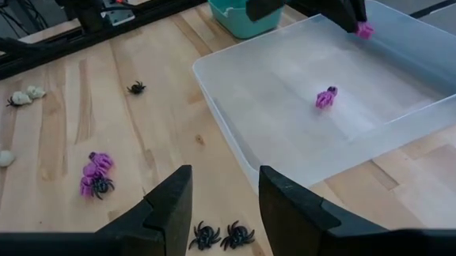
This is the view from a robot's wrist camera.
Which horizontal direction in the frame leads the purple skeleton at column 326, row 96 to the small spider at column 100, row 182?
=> left
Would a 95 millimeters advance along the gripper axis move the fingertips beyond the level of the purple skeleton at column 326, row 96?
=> No
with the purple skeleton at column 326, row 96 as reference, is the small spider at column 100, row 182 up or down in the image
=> down
